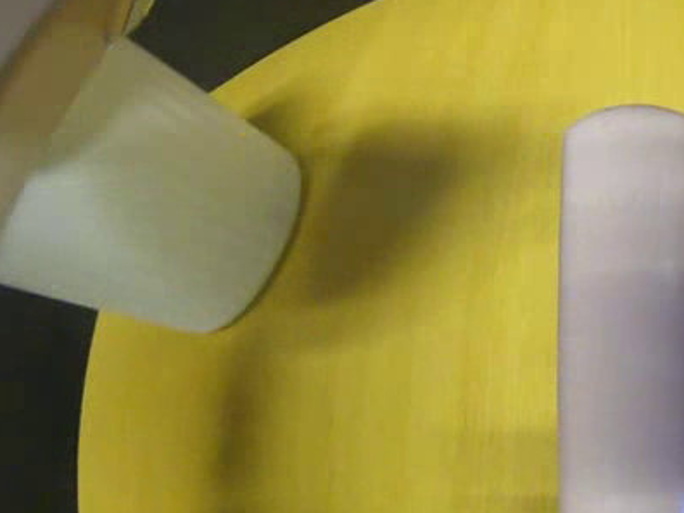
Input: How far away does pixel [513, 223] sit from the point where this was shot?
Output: 284 millimetres
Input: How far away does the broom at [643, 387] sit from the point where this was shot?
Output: 80 millimetres
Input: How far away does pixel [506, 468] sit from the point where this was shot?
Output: 226 millimetres
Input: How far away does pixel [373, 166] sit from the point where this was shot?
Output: 390 millimetres
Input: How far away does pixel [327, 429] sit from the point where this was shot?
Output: 319 millimetres
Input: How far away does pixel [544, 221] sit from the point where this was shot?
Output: 271 millimetres
